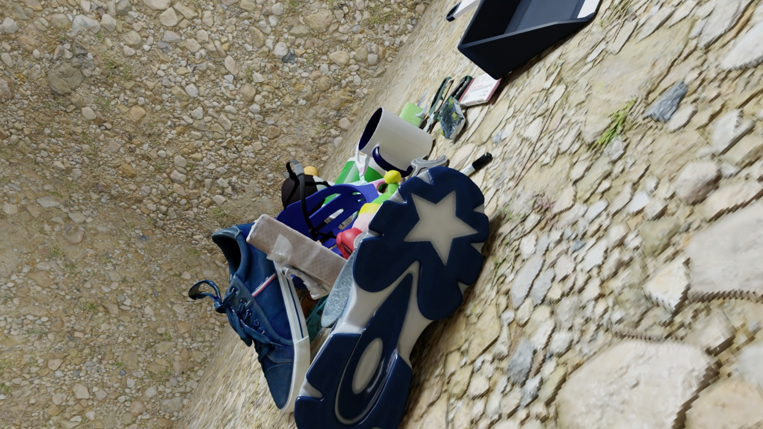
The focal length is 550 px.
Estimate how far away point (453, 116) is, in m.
0.789
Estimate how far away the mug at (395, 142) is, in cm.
88.6
